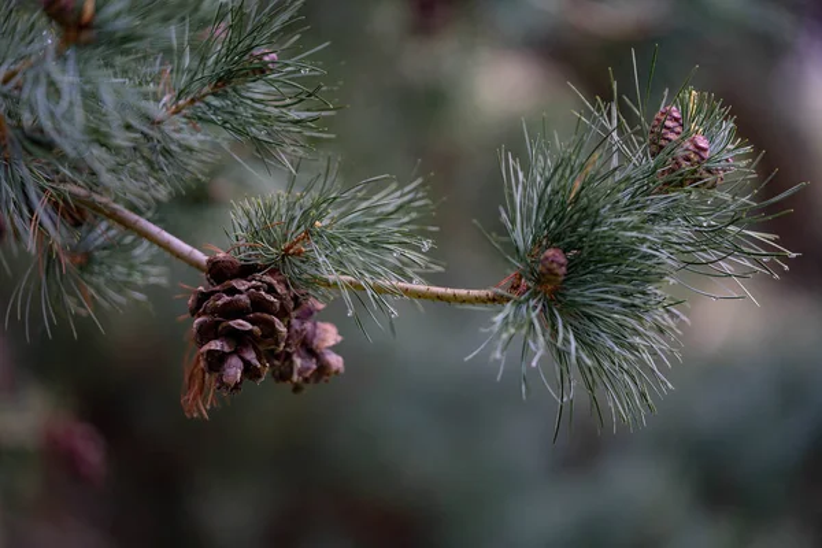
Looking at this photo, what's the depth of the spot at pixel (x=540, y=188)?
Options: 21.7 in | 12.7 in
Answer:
21.7 in
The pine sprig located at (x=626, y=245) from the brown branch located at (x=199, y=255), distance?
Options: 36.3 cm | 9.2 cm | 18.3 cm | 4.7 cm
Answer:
18.3 cm
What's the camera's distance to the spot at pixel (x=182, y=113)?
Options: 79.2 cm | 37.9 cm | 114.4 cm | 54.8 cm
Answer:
54.8 cm
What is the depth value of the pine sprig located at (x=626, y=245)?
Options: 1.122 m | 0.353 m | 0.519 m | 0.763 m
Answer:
0.519 m
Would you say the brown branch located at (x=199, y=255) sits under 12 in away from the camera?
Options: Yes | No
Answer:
No
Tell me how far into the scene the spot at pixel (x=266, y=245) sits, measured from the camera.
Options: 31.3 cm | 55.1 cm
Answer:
55.1 cm
